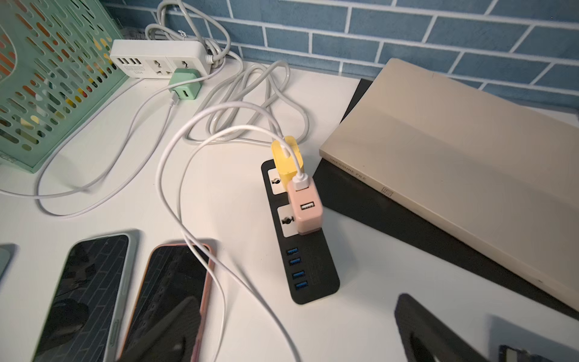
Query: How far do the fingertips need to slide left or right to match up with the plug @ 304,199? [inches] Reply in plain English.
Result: Compared with the fingertips, the plug @ 304,199 sits off to the side by 0.4in to the right.
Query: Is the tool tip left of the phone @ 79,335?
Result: Nope
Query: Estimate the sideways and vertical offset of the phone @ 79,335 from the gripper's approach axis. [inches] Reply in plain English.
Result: The in-plane displacement from the gripper axis to the phone @ 79,335 amounts to 8.5in to the left and 5.1in down.
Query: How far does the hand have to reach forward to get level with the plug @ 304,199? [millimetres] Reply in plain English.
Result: Projected onto the approach axis, the distance from the fingertips to the plug @ 304,199 comes to 99mm.
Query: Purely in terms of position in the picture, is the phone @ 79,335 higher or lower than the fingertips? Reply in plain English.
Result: The phone @ 79,335 is lower in the picture.
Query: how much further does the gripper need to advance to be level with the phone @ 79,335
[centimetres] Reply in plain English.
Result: The fingertips would draw level with the phone @ 79,335 after a forward move of 5.7cm.
